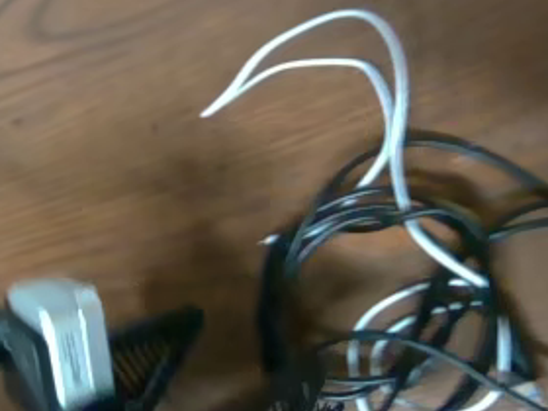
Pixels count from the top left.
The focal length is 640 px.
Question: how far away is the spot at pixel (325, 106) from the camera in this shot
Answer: 15.1 in

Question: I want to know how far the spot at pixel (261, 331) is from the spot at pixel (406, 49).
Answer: 7.1 in

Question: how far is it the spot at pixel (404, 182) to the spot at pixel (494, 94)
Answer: 2.5 in

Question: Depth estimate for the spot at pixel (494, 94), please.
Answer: 14.0 in

